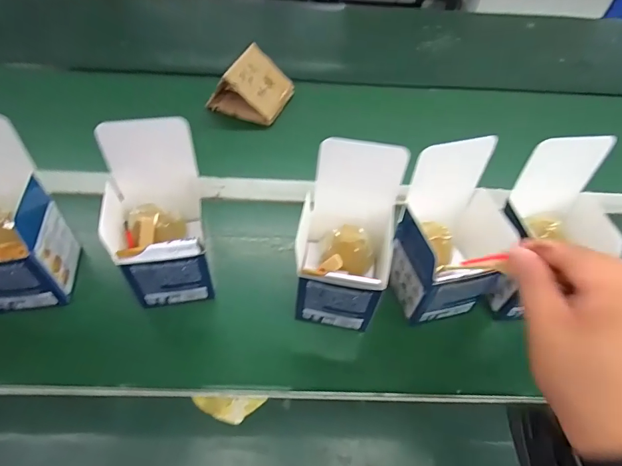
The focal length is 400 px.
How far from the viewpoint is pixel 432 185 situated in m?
0.389

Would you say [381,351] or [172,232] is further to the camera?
[381,351]

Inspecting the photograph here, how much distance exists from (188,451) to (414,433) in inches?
8.18

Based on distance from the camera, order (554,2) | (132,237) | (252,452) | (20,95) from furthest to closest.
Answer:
(554,2) → (20,95) → (132,237) → (252,452)

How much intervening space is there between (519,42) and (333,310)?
2.472 feet

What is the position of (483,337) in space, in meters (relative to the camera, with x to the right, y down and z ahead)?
(0.192, 0.117, 0.450)

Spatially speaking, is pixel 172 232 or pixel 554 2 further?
pixel 554 2

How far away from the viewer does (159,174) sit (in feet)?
1.266

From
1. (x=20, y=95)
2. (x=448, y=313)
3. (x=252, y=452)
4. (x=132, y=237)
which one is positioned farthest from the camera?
(x=20, y=95)

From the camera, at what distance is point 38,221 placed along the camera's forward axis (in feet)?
1.277

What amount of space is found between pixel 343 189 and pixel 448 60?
0.600 meters

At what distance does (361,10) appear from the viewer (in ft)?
3.115

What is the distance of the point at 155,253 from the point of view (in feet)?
1.224

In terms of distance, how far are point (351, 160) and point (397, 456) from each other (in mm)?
273

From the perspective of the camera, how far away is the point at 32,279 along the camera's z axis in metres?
0.392

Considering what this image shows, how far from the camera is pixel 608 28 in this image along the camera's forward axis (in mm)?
877

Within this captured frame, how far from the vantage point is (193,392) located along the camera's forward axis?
0.386m

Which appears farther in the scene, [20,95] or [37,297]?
[20,95]

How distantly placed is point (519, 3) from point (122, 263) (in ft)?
7.115

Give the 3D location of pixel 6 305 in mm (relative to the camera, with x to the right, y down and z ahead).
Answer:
(-319, 75, 411)

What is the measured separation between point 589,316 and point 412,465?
21.0cm

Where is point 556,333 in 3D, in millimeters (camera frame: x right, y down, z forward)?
(151, 62, 250)

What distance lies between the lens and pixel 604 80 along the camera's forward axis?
32.72 inches
